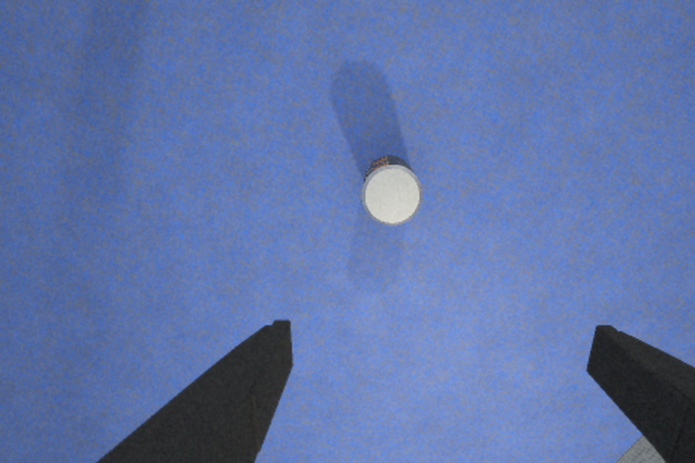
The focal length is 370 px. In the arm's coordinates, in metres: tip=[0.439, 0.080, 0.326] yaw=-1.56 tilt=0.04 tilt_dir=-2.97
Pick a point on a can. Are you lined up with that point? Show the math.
Can: pixel (391, 191)
Spot straight below the gripper: (397, 193)
Error right in the image ≈ -0.006 m
Error up in the image ≈ 0.003 m
Image right, in the arm's axes = (cos(yaw), sin(yaw)) = (cos(-1.56), sin(-1.56)) = (0.011, -1.000)
Image up, in the arm's axes = (-sin(yaw), cos(yaw)) = (1.000, 0.011)
Move = error right × image right + error up × image up = -0.006 × (0.011, -1.000) + 0.003 × (1.000, 0.011) = (0.003, 0.006) m
Target = tip + move = (0.439, 0.080) + (0.003, 0.006) = (0.442, 0.086) m
Distance to move = √(0.003² + 0.006²) = 0.007 m
Lined up (within 0.02 m)? 0.007 < 0.02, so yes
